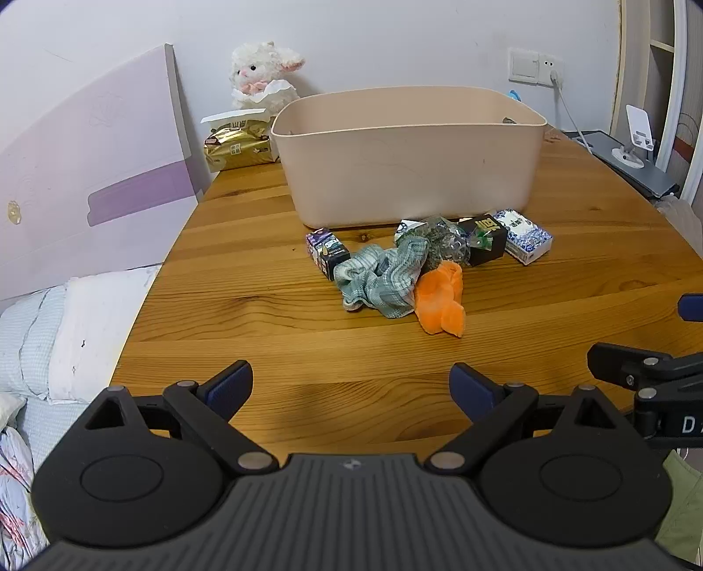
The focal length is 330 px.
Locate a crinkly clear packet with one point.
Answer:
[440, 237]

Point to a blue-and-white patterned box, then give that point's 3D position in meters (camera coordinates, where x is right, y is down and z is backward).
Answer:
[523, 235], at (0.170, -0.049, -0.292)

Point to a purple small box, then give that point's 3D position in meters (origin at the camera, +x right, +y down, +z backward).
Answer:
(327,253), at (-0.022, -0.029, -0.299)

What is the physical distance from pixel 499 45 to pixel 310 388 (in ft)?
2.732

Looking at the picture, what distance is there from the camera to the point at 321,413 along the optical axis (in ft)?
0.704

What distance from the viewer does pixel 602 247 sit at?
300mm

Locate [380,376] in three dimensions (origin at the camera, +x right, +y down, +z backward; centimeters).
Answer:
(2.0, 6.6, -23.1)

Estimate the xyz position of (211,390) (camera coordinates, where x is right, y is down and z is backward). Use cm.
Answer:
(-4.8, 3.6, -10.2)

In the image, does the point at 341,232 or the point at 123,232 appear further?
the point at 123,232

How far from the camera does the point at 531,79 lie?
2.051 ft

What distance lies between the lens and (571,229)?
32.9 centimetres

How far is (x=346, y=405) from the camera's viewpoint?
21.7 cm

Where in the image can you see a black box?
(497, 244)

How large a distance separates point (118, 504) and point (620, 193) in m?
0.617

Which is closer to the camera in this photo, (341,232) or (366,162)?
(366,162)

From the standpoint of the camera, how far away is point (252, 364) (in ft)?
0.819

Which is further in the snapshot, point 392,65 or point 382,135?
point 392,65

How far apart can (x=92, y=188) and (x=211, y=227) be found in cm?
58.8

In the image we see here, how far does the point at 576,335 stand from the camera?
8.98 inches

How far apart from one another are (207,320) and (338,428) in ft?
0.541

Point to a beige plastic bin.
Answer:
(409, 154)

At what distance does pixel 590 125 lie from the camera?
69.9 centimetres

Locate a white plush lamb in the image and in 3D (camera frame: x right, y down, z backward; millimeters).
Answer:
[264, 77], at (-174, -411, -539)
